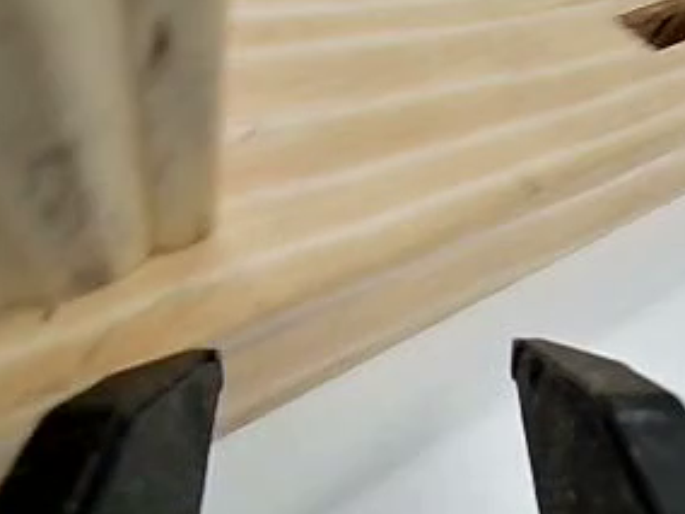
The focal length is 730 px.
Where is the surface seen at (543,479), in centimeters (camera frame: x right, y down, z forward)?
(2.4, 2.7, 8.5)

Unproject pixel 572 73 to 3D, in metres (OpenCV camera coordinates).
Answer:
(0.049, -0.039, 0.155)

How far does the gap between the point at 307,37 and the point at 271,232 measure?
52mm

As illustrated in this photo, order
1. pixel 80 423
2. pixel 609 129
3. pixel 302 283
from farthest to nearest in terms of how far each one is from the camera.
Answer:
pixel 609 129, pixel 302 283, pixel 80 423

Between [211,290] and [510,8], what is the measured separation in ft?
0.342

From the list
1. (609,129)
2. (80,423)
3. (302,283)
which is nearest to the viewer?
(80,423)

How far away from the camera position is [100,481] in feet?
0.220

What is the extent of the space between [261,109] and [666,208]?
0.100m

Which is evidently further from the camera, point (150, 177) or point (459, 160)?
point (459, 160)

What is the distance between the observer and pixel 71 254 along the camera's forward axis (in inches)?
3.61

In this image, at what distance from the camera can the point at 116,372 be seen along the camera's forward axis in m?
0.096

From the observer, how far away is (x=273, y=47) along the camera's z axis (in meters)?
0.143

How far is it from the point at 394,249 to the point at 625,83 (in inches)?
2.96

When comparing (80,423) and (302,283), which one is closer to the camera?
(80,423)

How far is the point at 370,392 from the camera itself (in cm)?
12.6

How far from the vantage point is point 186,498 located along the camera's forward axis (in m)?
0.090

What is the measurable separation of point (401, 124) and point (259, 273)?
0.145 ft

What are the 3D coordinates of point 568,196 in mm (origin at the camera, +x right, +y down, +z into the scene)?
(44, -12, 141)

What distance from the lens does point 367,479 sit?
0.379ft

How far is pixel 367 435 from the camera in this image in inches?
4.72

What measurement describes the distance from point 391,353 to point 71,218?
0.212 feet

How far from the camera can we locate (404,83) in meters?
0.142

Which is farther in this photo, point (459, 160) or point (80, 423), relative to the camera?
point (459, 160)
